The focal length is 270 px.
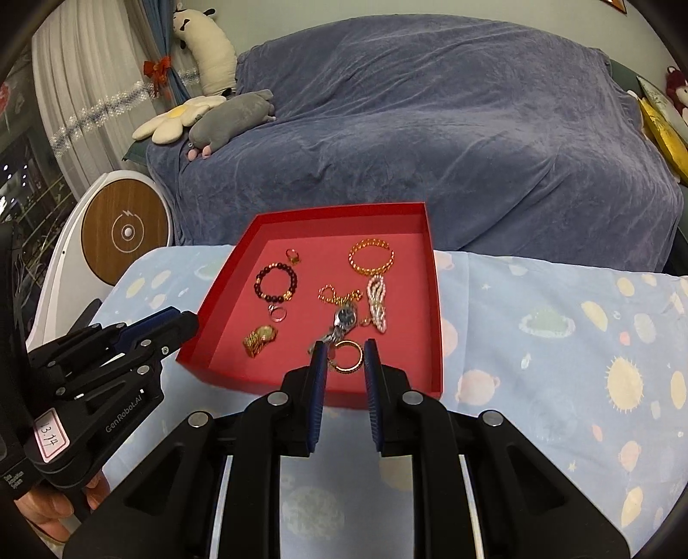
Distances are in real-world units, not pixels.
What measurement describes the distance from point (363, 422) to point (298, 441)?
157 millimetres

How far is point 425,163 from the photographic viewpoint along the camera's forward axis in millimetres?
641

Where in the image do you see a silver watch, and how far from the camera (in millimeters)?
[344,319], 263 millimeters

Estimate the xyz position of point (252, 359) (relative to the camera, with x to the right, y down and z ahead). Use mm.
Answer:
(-98, 84, 260)

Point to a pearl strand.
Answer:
[378, 303]

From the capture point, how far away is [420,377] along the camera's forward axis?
217 mm

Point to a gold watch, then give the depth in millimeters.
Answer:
[260,336], 262 millimeters

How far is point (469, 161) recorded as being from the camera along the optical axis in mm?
595

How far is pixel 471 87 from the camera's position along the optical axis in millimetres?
723

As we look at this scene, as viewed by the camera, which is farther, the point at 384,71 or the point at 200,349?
the point at 384,71

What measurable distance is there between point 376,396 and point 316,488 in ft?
0.509

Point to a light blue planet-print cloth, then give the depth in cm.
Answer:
(559, 344), 19.4 cm

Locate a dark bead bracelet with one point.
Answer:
[276, 283]

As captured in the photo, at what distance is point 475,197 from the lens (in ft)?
2.076

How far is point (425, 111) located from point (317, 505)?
1.026 m

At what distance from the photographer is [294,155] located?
757 mm

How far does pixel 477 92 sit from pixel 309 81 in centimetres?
77.3

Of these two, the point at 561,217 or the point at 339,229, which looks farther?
the point at 561,217

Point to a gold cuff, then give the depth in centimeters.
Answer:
(371,256), 33.4 centimeters

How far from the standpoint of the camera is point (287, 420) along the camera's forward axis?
72 mm

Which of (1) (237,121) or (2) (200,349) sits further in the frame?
(1) (237,121)

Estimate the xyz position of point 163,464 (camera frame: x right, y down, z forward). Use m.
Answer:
(-0.047, 0.048, 0.044)

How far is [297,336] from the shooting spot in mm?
271
